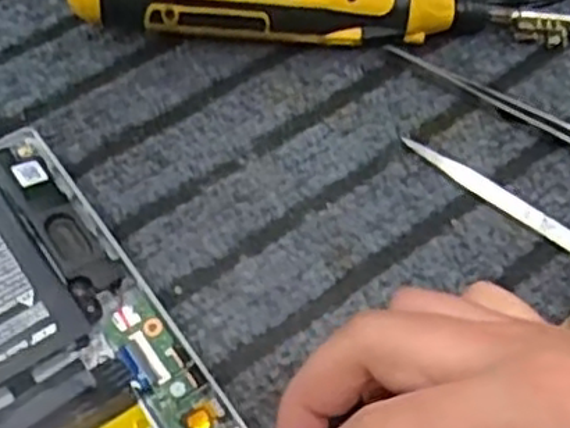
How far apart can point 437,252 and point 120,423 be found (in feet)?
0.431

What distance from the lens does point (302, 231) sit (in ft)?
1.101

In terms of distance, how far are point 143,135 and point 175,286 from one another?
7.1 centimetres

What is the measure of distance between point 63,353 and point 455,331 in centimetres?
13.0

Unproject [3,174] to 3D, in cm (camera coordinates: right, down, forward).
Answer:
(-10.3, -1.5, 32.5)

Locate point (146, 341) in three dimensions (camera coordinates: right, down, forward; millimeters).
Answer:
(-46, 42, 294)

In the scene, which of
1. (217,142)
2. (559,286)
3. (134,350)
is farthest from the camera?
(217,142)

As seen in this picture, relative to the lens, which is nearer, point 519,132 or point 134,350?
point 134,350

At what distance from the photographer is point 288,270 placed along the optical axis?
1.071 feet

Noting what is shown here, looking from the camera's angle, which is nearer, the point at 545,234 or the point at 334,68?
the point at 545,234

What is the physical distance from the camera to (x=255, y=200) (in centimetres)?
34.2

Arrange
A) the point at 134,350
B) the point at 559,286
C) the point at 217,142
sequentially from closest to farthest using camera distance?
the point at 134,350, the point at 559,286, the point at 217,142

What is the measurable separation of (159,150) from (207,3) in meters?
0.064

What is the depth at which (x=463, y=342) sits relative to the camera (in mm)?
249

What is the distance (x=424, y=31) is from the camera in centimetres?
37.7

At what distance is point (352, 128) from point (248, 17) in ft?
0.207

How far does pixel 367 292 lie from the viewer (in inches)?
12.65

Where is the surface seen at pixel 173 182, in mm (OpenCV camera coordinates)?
(-44, -12, 346)

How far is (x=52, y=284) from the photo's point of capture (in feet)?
0.989

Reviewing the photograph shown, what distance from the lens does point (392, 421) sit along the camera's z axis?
234 millimetres

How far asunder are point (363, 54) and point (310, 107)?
0.038 m

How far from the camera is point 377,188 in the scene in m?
0.346
